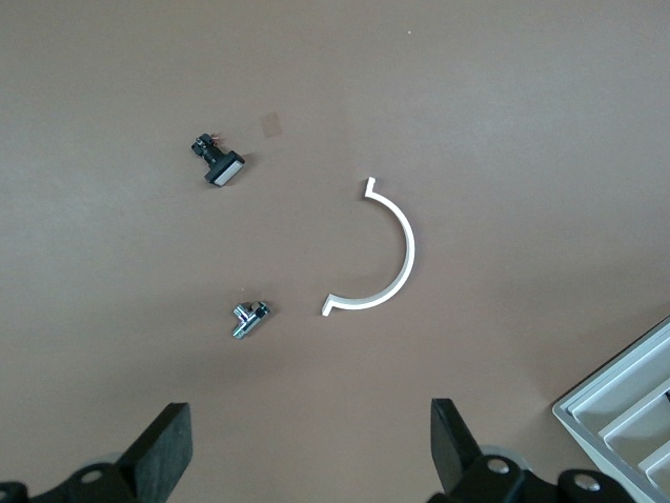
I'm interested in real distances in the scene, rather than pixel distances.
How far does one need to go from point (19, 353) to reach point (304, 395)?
407 mm

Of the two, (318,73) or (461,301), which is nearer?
(318,73)

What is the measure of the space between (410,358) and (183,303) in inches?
12.91

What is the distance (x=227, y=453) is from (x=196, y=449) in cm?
4.6

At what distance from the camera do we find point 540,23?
0.524 metres

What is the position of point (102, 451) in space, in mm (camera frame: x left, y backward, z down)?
(340, -591, 293)

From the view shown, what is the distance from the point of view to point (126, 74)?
0.530 meters

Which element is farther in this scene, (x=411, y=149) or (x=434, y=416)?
(x=411, y=149)

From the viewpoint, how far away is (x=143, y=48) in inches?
20.71

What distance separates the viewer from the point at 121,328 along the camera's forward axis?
1.870 feet

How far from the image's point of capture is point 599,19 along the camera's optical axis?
1.717 feet

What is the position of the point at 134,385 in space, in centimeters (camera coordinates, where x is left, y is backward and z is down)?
(28.7, -58.0, 19.2)

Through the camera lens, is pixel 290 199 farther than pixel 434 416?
Yes

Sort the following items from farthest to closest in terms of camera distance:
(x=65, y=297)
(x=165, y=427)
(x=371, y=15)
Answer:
(x=65, y=297) → (x=371, y=15) → (x=165, y=427)

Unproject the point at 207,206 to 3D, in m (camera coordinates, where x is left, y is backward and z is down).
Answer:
(0.171, -0.551, -0.060)

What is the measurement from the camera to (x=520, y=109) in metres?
0.536

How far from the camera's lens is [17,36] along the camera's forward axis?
52.4cm

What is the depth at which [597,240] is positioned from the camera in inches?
21.93

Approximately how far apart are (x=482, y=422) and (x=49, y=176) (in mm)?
694

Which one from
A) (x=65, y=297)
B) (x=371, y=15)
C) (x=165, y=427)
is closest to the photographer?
(x=165, y=427)

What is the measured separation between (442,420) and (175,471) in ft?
0.298

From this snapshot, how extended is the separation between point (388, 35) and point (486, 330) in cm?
42.0

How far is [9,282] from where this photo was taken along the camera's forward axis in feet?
1.842
